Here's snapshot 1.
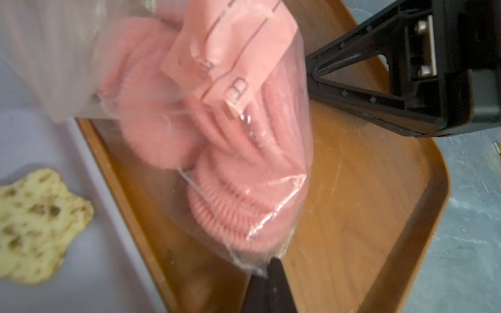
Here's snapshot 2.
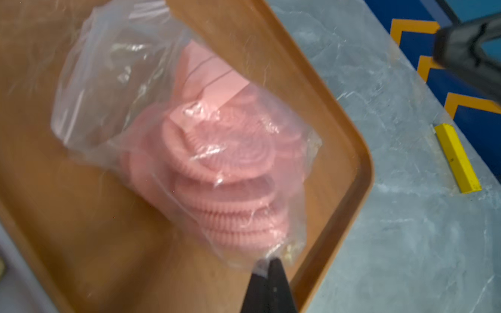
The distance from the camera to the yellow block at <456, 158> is 32.1 centimeters.
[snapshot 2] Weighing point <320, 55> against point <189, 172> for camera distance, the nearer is point <189, 172>.
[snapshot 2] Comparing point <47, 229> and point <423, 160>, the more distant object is point <423, 160>.
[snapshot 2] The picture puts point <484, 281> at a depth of 27.2 centimeters.
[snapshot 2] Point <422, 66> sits 43.5 centimeters from the camera.
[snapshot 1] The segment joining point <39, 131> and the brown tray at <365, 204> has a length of 16.1 centimeters.
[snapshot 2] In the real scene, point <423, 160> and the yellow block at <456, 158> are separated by 6.4 centimeters, point to point.
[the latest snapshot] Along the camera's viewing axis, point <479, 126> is 42.4 centimeters out.
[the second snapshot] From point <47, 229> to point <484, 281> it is 39.0 centimeters.
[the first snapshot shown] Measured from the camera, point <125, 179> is 9.8 centimeters away.
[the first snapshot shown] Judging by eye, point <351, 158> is 16.2 centimeters from the camera.
